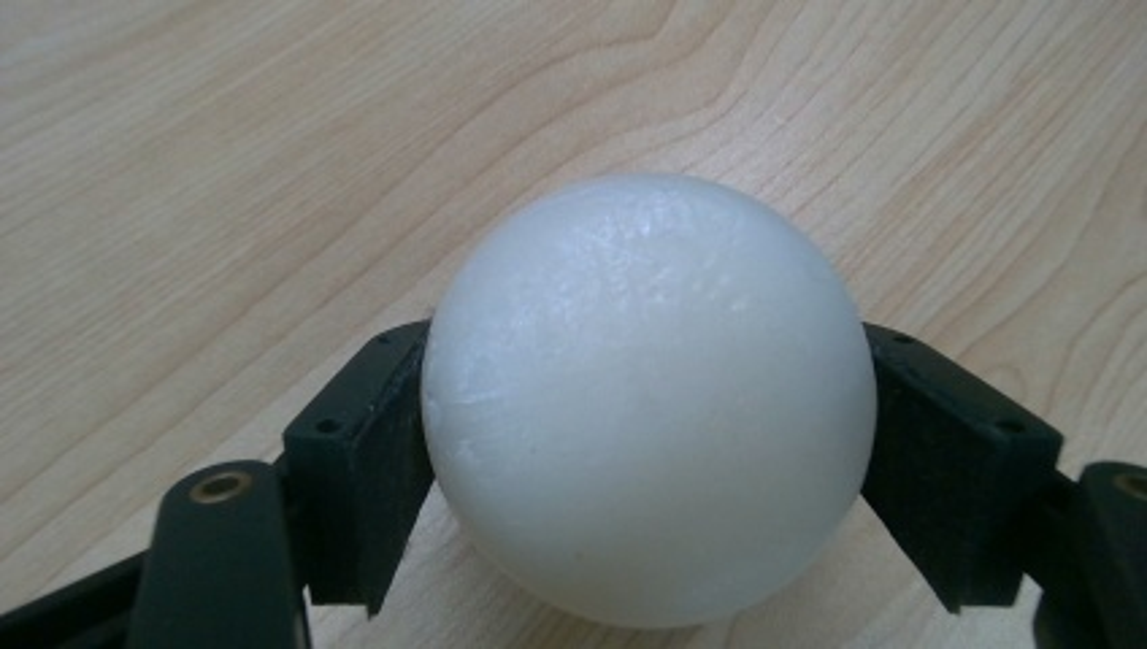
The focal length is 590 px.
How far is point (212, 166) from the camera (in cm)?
14.6
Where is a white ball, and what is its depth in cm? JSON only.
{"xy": [650, 385], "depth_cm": 7.0}
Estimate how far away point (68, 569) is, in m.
0.124
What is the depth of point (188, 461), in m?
0.129
